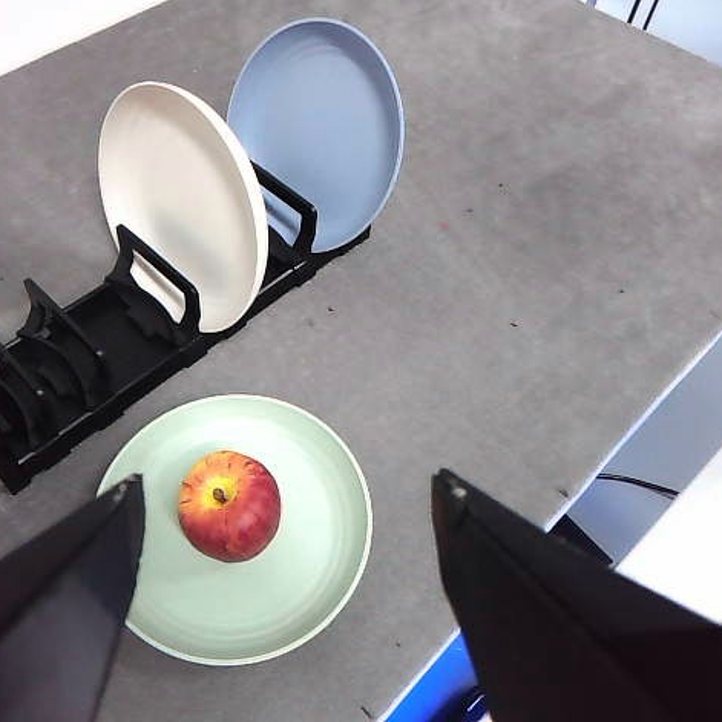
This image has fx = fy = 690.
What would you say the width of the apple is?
2.7 inches

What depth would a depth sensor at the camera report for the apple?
18.3 inches

